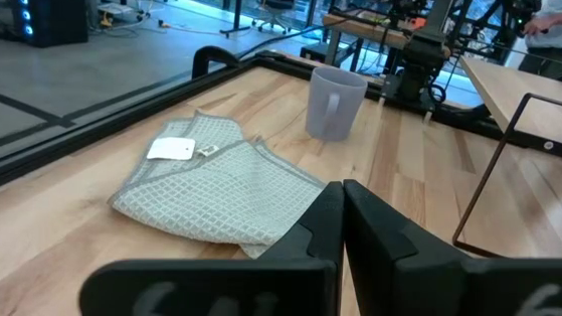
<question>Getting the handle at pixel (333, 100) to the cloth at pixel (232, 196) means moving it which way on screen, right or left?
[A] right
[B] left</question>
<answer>B</answer>
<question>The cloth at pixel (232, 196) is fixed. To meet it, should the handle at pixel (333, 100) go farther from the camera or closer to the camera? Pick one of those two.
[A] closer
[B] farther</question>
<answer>A</answer>
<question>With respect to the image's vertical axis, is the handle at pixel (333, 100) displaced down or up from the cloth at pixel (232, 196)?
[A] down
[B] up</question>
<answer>B</answer>
